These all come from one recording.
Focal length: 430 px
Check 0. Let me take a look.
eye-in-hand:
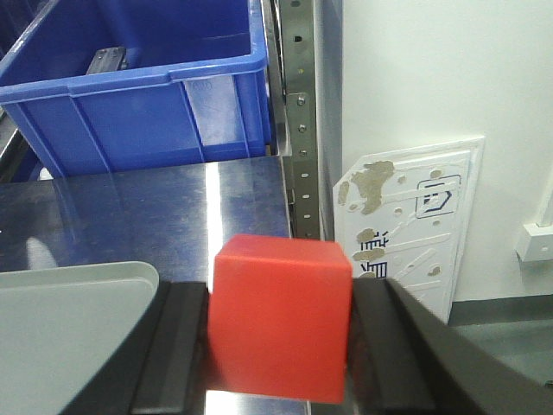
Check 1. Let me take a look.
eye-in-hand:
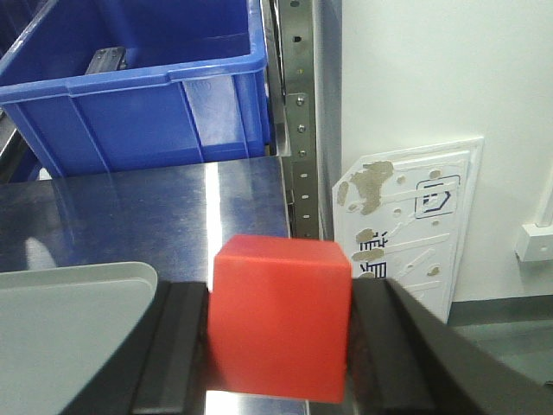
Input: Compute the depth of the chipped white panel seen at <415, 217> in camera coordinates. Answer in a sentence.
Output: The photo places the chipped white panel seen at <415, 217> at a depth of 971 millimetres.
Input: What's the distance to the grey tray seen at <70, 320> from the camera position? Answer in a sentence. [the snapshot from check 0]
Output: The distance between the lens and the grey tray seen at <70, 320> is 375 millimetres.
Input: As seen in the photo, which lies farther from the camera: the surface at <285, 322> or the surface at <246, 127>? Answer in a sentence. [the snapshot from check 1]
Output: Comparing how far the surface at <285, 322> and the surface at <246, 127> are from the camera, the farther is the surface at <246, 127>.
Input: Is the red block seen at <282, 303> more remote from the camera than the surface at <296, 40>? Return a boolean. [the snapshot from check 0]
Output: False
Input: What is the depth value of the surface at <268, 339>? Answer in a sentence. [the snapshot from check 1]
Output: The camera sees the surface at <268, 339> at a depth of 98 millimetres.
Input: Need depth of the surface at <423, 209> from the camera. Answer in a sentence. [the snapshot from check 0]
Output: The surface at <423, 209> has a depth from the camera of 962 millimetres.
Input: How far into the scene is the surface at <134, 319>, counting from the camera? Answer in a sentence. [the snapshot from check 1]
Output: The range from the camera to the surface at <134, 319> is 372 millimetres.
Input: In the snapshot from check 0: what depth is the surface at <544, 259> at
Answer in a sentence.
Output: From where the picture was taken, the surface at <544, 259> is about 1078 millimetres away.
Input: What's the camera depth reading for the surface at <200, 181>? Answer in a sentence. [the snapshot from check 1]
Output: The z-distance from the camera to the surface at <200, 181> is 546 millimetres.
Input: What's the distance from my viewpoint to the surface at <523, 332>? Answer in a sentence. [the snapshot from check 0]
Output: From the lens, the surface at <523, 332> is about 1301 millimetres away.
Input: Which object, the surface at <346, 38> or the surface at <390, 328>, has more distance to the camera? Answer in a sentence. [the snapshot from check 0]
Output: Between the surface at <346, 38> and the surface at <390, 328>, the one lying at greater depth is the surface at <346, 38>.
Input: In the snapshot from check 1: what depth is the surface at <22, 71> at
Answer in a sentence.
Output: The camera depth at the surface at <22, 71> is 587 millimetres.
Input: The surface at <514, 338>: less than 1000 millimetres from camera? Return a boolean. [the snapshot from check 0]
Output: False
